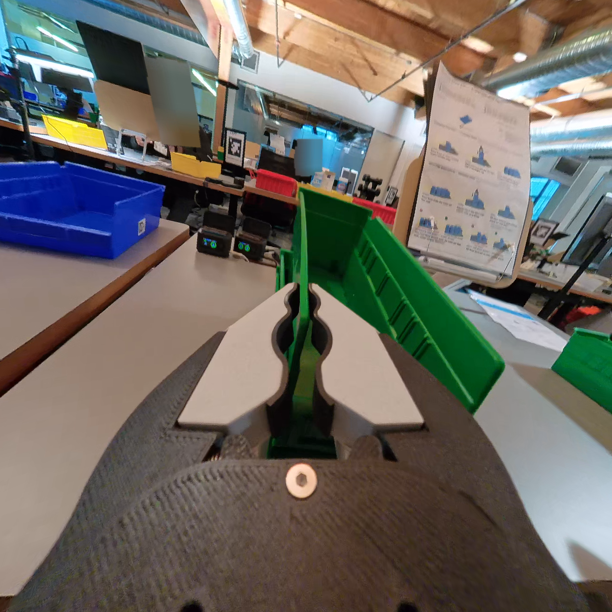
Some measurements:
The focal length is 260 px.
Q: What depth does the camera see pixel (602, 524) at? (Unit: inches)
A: 10.8 inches
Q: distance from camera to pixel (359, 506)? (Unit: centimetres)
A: 4.7 centimetres
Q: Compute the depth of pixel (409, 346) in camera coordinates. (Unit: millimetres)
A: 199 millimetres
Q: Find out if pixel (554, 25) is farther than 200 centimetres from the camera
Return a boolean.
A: true
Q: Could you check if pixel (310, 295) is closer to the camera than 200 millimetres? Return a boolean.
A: true
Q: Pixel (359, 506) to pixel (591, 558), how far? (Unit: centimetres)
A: 37.7 centimetres
